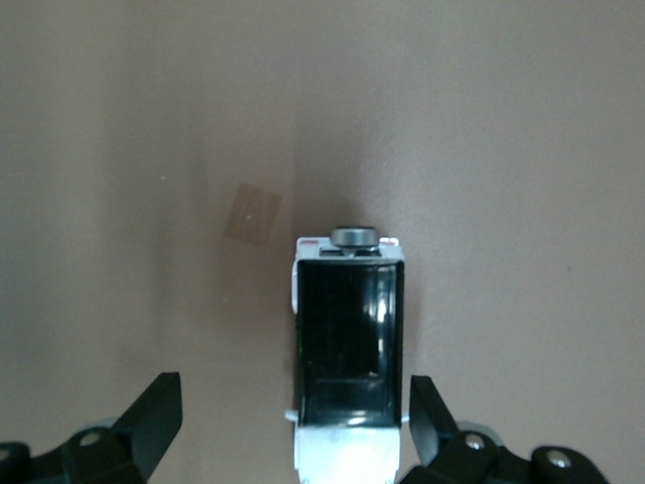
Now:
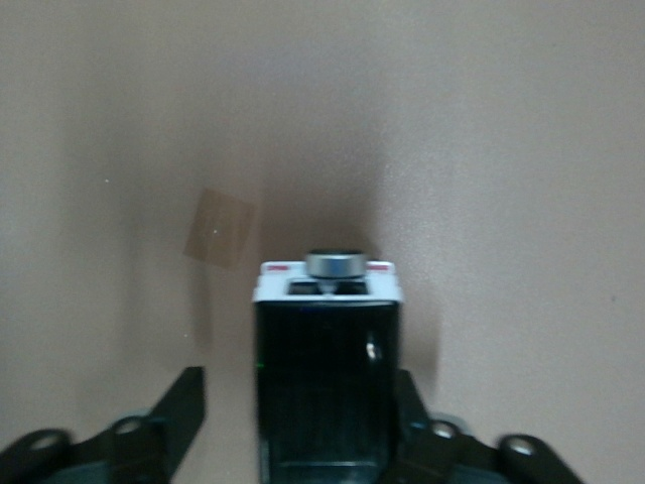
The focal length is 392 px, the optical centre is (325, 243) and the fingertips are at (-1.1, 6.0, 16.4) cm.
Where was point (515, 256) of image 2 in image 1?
[488, 235]
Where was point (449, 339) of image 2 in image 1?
[436, 302]
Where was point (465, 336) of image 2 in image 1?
[449, 300]
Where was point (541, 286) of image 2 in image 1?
[510, 259]
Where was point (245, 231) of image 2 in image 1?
[273, 216]
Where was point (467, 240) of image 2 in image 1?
[449, 222]
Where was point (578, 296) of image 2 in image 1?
[541, 267]
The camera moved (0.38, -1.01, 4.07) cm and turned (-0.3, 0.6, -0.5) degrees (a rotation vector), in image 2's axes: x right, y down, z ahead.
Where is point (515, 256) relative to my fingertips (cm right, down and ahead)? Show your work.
Match in image 1: (488, 235)
Lens distortion: small
With the camera's turn undone = (488, 235) rotated by (0.3, -0.6, 0.5) degrees = (483, 234)
Parallax in x = 483 - 515 = -32 px
Pixels from centre = 483 - 325 = 158 px
Depth = (focal length * move right - pixels from centre * move ahead) / parallax = (392 * 0.38 - 158 * 4.07) / (-32) = (148.96 - 643.06) / (-32) = -494.1 / (-32) = 15.4 cm
Right of the camera = (x - centre x) * depth / focal length = (515 - 325) * 15.4 / 392 = 7.5 cm
Down from the camera = (y - centre y) * depth / focal length = (256 - 243) * 15.4 / 392 = 0.5 cm
Offset = (right, down, depth) - fingertips = (7.5, 0.5, 15.4) - (-1.1, 6.0, 16.4) = (8.6, -5.5, -1.0) cm
Is that point where the fingertips would close? no
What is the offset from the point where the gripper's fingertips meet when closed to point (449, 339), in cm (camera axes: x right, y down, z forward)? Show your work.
Match in image 1: (436, 302)
Lens distortion: small
With the camera's turn undone = (436, 302) rotated by (0.3, -0.6, 0.5) degrees = (431, 301)
Parallax in y = 301 - 339 = -38 px
Pixels from centre = 301 - 243 = 58 px
Depth = (focal length * move down - pixels from centre * move ahead) / parallax = (392 * (-1.01) - 58 * 4.07) / (-38) = (-395.92 - 236.06) / (-38) = -631.98 / (-38) = 16.6 cm
Right of the camera = (x - centre x) * depth / focal length = (449 - 325) * 16.6 / 392 = 5.3 cm
Down from the camera = (y - centre y) * depth / focal length = (339 - 243) * 16.6 / 392 = 4.1 cm
Offset = (right, down, depth) - fingertips = (5.3, 4.1, 16.6) - (-1.1, 6.0, 16.4) = (6.4, -1.9, 0.2) cm
Is that point where the fingertips would close? no
